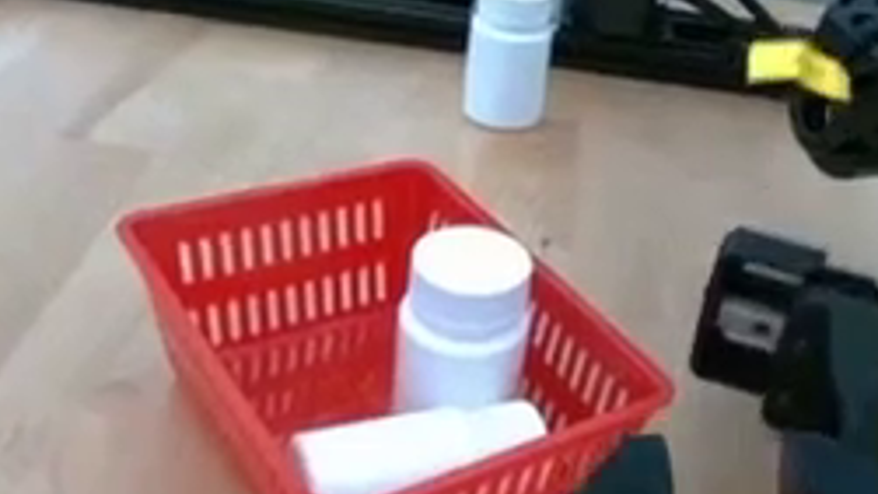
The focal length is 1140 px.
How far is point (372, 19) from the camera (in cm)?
64.9
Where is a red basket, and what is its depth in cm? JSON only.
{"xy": [271, 264], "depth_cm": 38.5}
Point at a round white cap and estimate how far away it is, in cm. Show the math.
Pixel: (473, 261)
Endpoints: (411, 283), (529, 283)
Size in pixels = 529 - 411 = 118 px
Real size ≈ 3.5 cm
Depth = focal length * real size / size in pixels = 1140 * 3.5 / 118 = 33.8 cm
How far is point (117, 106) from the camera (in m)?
0.54
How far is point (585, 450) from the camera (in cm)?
32.3
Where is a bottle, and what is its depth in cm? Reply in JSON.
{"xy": [512, 15], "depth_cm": 55.4}
